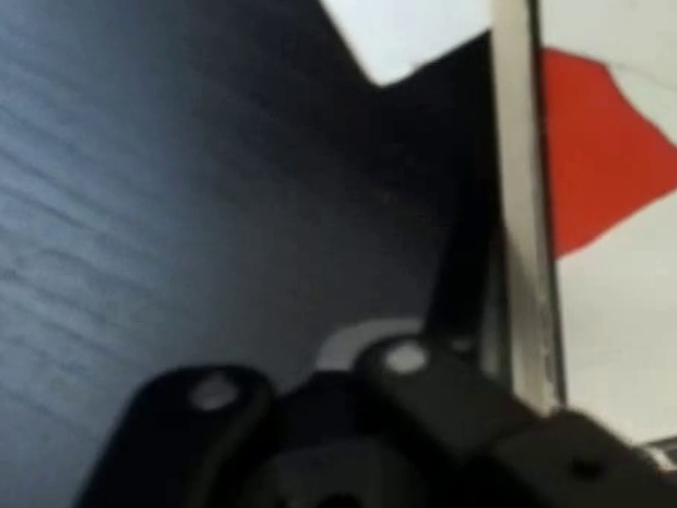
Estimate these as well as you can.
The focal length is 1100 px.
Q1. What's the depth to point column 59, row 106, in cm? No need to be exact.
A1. ~15 cm

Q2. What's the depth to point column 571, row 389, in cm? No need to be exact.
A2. ~15 cm

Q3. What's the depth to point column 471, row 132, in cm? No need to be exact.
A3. ~16 cm

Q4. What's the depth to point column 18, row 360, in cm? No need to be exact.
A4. ~17 cm

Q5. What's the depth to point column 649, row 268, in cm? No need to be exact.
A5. ~14 cm

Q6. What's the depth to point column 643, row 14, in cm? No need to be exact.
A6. ~13 cm

